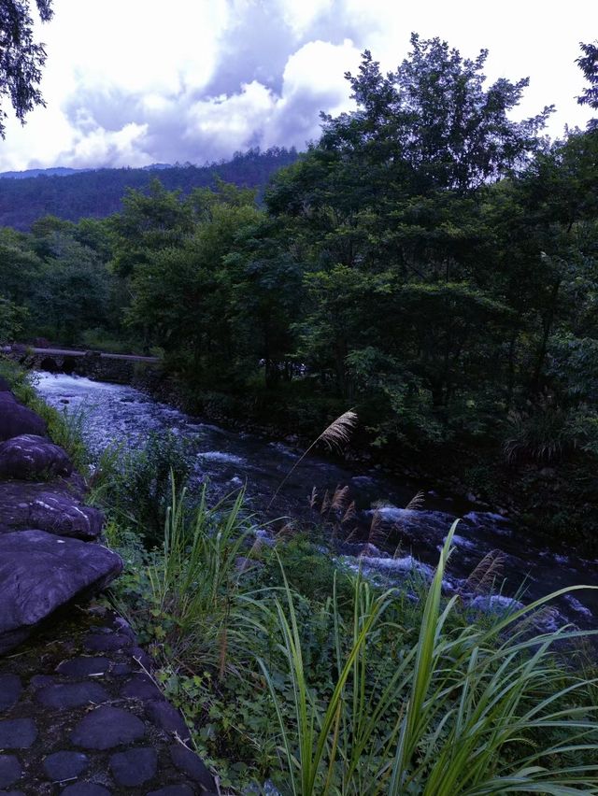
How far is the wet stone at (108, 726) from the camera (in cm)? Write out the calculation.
Edges: (71, 738), (141, 721)
Actual span ~ 25.3 cm
Span in the image = sqrt((141 - 71)**2 + (738 - 721)**2) = 72 px
Focal length ~ 480 px
Distance from the camera = focal length * actual span / span in the image = 480 * 25.3 / 72 = 168.7 cm
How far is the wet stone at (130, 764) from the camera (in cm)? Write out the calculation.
Edges: (109, 767), (157, 767)
Actual span ~ 15.4 cm
Span in the image = 157 - 109 = 48 px
Distance from the camera = focal length * actual span / span in the image = 480 * 15.4 / 48 = 154.0 cm
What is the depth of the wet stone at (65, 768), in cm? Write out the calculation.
Edges: (42, 765), (88, 765)
Actual span ~ 14.2 cm
Span in the image = 88 - 42 = 46 px
Distance from the camera = focal length * actual span / span in the image = 480 * 14.2 / 46 = 148.2 cm
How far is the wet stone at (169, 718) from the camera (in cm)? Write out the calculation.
Edges: (147, 702), (189, 737)
Actual span ~ 20.2 cm
Span in the image = sqrt((189 - 147)**2 + (737 - 702)**2) = 55 px
Distance from the camera = focal length * actual span / span in the image = 480 * 20.2 / 55 = 176.3 cm
